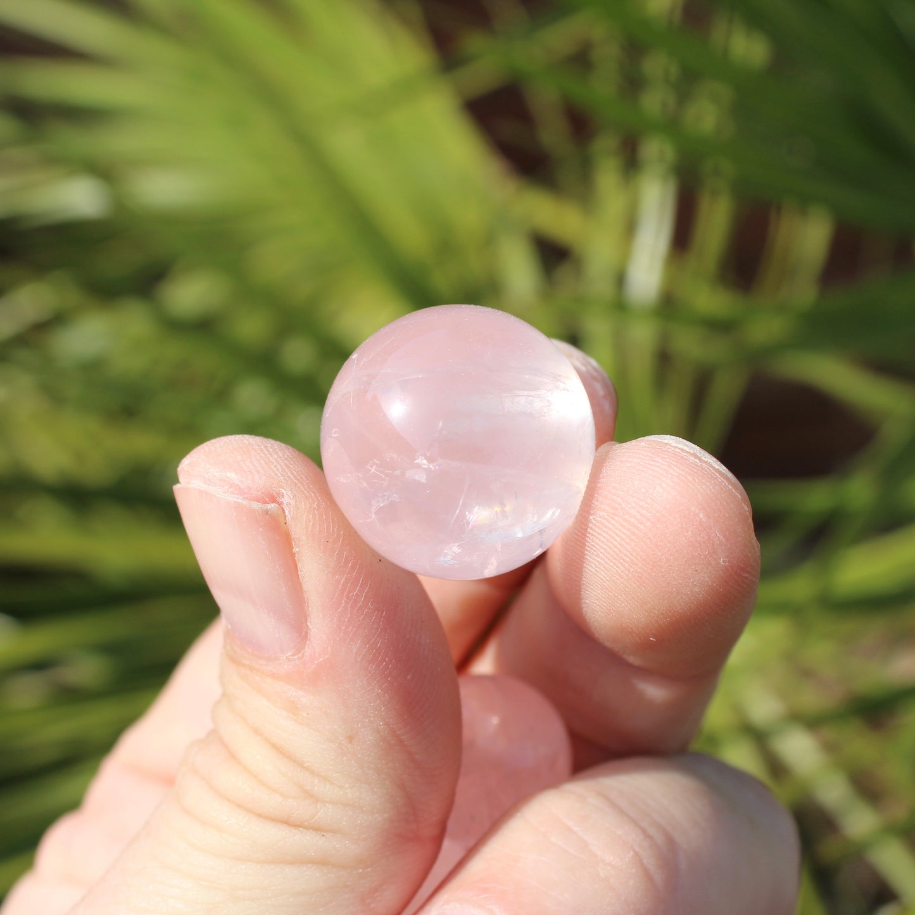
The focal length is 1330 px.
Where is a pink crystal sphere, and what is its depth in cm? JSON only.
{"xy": [458, 442], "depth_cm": 10.5}
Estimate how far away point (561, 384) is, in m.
0.108
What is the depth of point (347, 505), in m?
0.110
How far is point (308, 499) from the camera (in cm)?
10.9
